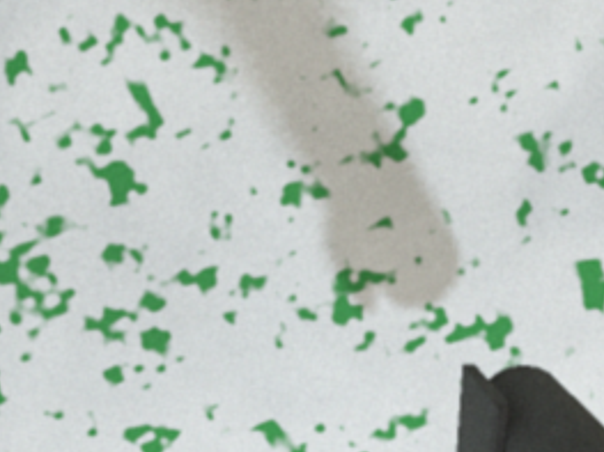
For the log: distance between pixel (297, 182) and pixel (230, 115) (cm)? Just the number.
1.6

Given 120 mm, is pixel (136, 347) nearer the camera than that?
nope

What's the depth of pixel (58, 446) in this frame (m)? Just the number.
0.190

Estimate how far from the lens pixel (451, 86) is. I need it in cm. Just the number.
18.6

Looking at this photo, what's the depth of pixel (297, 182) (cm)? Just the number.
18.6

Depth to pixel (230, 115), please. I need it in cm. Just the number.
18.1

